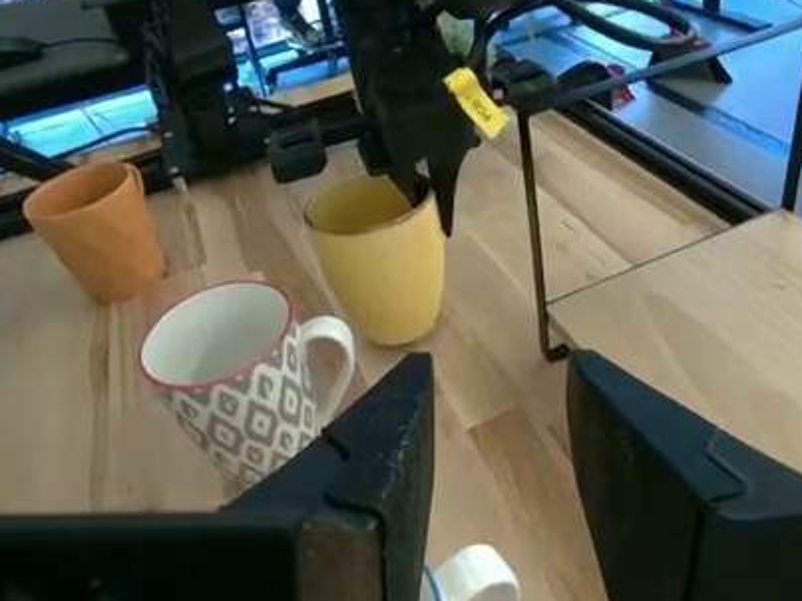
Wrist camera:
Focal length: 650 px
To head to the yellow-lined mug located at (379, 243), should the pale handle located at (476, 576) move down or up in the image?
up
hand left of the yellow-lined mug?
No.
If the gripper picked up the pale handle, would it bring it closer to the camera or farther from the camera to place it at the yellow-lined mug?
farther
